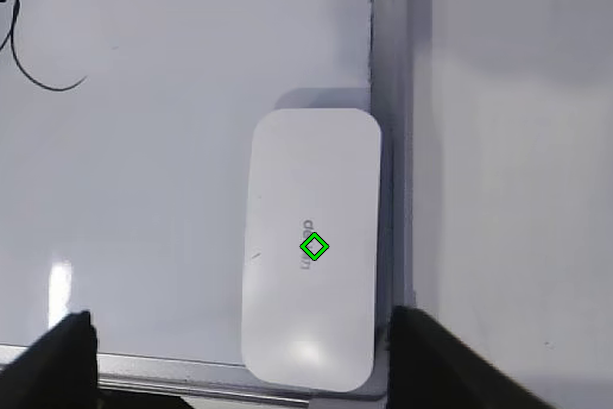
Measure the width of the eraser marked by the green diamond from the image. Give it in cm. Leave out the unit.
6.1
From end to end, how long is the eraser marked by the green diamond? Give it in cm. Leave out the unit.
13.2
